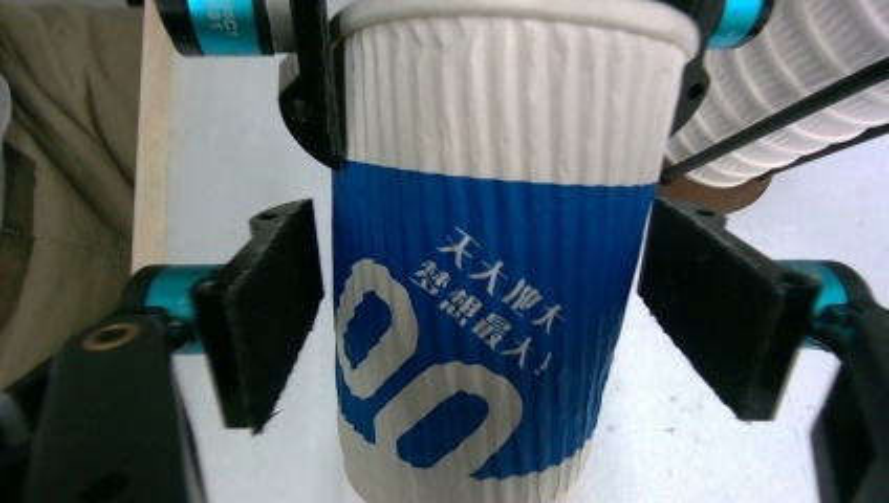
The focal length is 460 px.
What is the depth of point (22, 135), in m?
0.25
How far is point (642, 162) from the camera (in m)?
0.07
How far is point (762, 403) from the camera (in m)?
0.07
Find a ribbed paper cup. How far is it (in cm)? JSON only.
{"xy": [510, 95], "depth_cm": 5.7}
